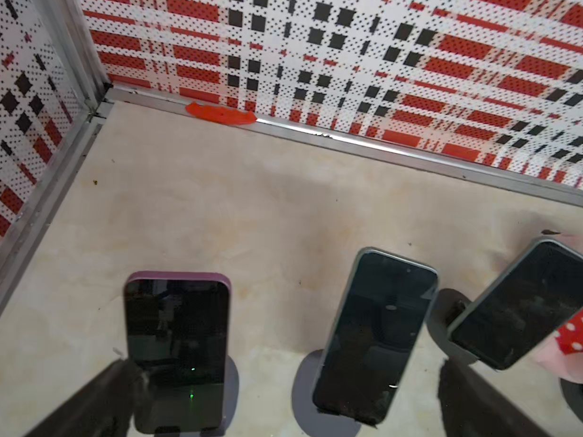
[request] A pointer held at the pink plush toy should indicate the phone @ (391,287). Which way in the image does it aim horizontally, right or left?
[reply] left
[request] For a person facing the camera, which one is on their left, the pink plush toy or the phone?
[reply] the pink plush toy
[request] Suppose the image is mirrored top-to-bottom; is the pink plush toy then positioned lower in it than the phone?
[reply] no
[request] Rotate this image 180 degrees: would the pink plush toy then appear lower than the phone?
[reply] no
